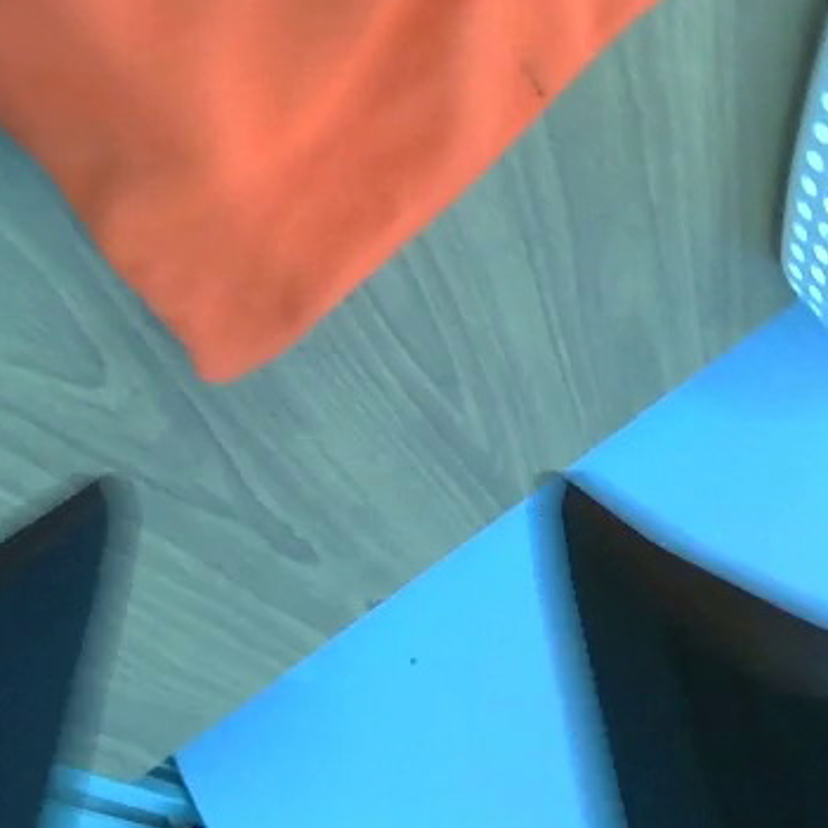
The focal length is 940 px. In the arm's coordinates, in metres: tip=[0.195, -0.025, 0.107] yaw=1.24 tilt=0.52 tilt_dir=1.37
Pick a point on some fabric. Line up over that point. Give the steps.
Fabric: pixel (263, 12)
Where the gripper would land: (136, 203)
Error right in the image ≈ 0.035 m
Error up in the image ≈ 0.032 m
Image right, in the arm's axes = (cos(yaw), sin(yaw)) = (cos(1.24), sin(1.24)) = (0.325, 0.946)
Image up, in the arm's axes = (-sin(yaw), cos(yaw)) = (-0.946, 0.325)
Move = error right × image right + error up × image up = 0.035 × (0.325, 0.946) + 0.032 × (-0.946, 0.325) = (-0.019, 0.044) m
Target = tip + move = (0.195, -0.025) + (-0.019, 0.044) = (0.176, 0.019) m
Length of the move = √((-0.019)² + 0.044²) = 0.048 m
Lined up already (within 0.02 m)? 0.048 ≥ 0.02, so no
